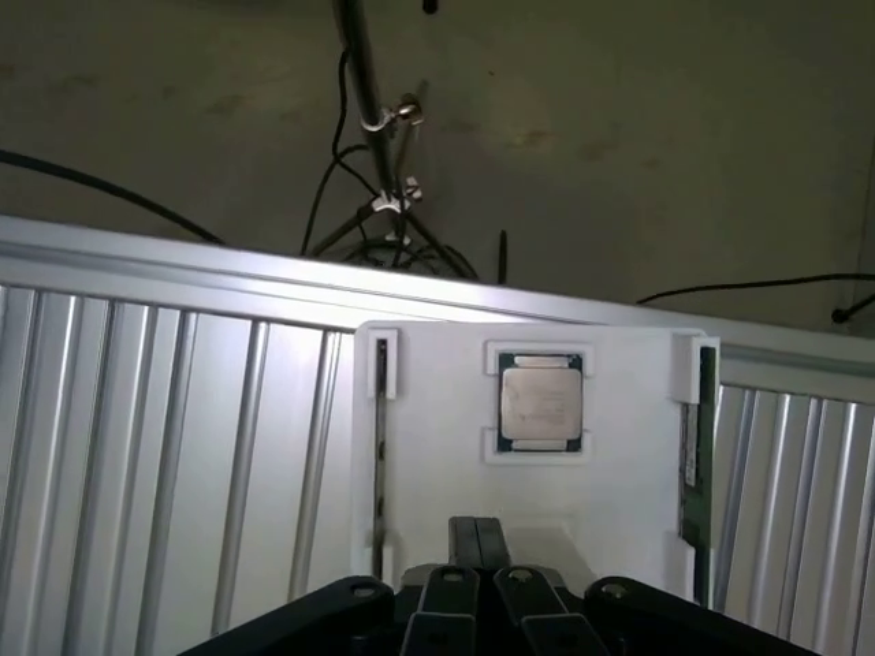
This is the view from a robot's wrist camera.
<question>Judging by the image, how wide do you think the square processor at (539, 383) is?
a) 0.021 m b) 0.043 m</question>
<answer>b</answer>
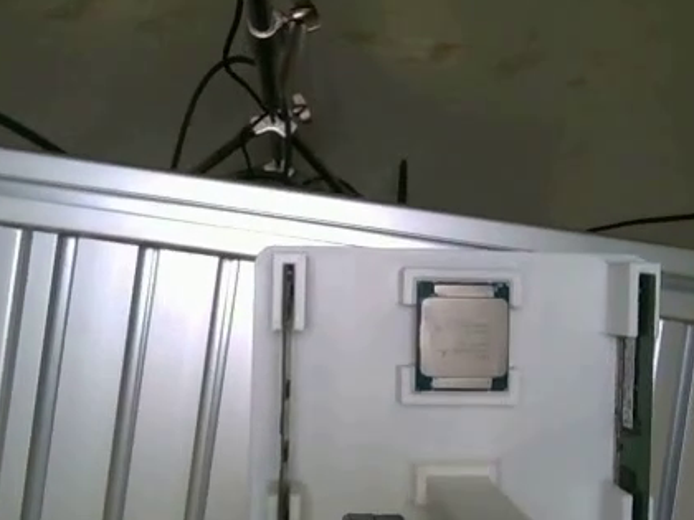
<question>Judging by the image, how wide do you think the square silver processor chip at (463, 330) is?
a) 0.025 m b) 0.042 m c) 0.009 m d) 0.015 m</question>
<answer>b</answer>
